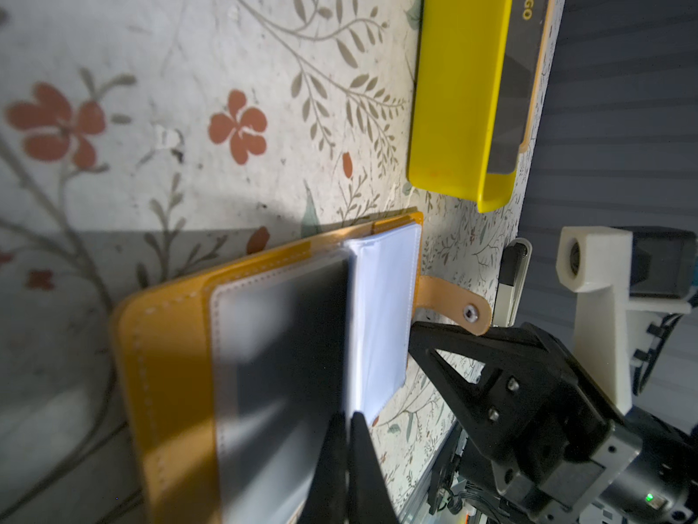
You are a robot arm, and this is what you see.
1. Need depth of the point at (316, 131) from the camera. Give it in centimeters.
10.0cm.
2. So is the point at (635, 332) further from the camera than 40cm, would you say? (yes/no)
No.
3. What's the distance to the point at (584, 31) from the camera position (centimeters)?
57.3cm.
4. Find the depth of the point at (287, 439). Give it in centimeters.
10.1cm.
